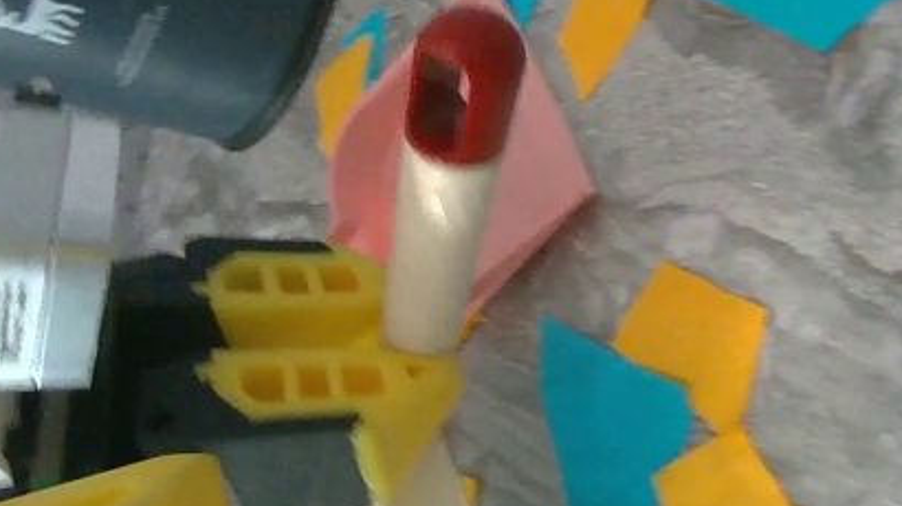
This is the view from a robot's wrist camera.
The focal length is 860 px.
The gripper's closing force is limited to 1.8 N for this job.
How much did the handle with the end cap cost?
Can't tell from the photo.

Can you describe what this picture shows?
A gripper with yellow fingers is by a pale handle with a coloured end cap, above a dustpan-like object and scattered angular pieces on a grey, stone-like surface.

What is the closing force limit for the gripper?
1.8 N

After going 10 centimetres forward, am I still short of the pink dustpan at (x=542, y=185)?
Yes.

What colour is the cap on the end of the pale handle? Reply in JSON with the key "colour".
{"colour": "red"}

